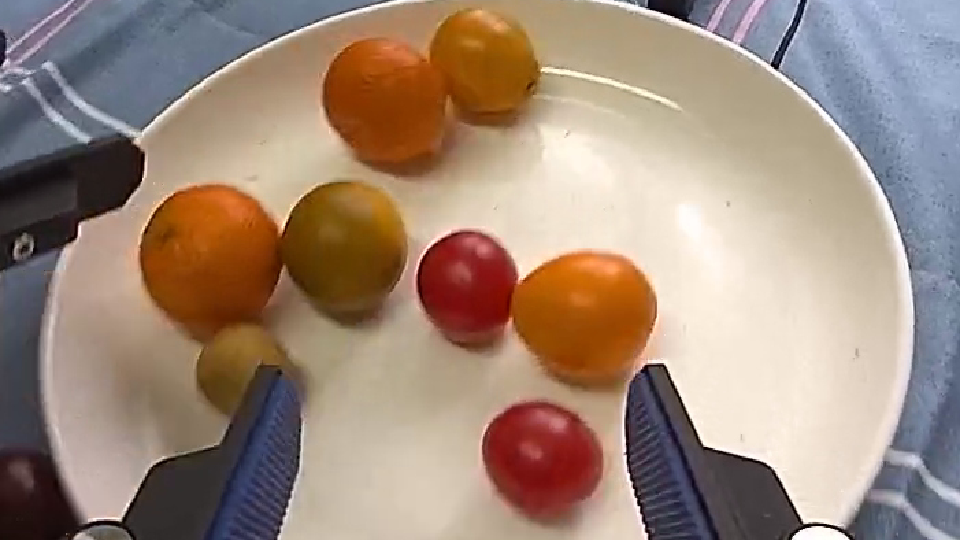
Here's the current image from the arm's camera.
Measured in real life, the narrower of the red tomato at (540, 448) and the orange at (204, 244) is the red tomato.
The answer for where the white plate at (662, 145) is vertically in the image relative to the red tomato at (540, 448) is up.
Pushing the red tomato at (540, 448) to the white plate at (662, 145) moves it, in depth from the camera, farther
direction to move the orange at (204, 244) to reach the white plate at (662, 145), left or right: right
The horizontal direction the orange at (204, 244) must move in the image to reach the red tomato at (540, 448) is right.
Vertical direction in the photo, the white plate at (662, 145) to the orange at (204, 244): down.
